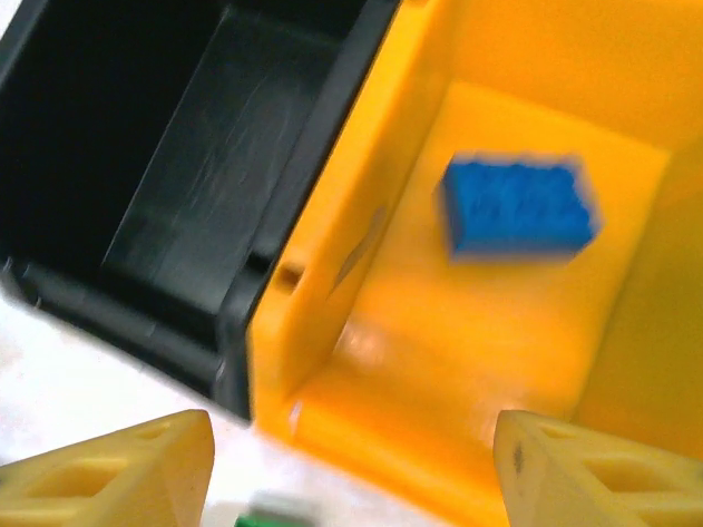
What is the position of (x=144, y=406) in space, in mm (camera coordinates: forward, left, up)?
(199, 95, -65)

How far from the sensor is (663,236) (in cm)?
16.0

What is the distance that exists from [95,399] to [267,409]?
11.3 centimetres

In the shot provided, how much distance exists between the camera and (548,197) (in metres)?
0.156

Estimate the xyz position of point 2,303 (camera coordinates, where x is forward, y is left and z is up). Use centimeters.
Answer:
(21.7, 17.5, -2.0)

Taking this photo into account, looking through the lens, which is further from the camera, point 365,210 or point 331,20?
point 331,20

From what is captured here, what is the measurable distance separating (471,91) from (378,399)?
5.54 inches

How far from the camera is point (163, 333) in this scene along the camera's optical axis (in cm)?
15.7

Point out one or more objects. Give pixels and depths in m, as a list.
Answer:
- blurred blue lego [518,208]: 0.157 m
- orange-yellow bin [330,262]: 0.127 m

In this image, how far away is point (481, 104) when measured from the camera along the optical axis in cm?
19.6

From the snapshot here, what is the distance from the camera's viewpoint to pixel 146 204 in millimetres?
212

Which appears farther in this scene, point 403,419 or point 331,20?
point 331,20

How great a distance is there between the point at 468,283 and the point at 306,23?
14.4 cm

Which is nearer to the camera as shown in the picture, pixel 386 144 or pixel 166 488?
pixel 166 488

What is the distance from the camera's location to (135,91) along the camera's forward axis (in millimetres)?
190

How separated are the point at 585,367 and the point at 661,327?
0.133 ft

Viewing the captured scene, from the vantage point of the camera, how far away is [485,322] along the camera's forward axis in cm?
18.1

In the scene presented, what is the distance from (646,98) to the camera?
15.6 centimetres
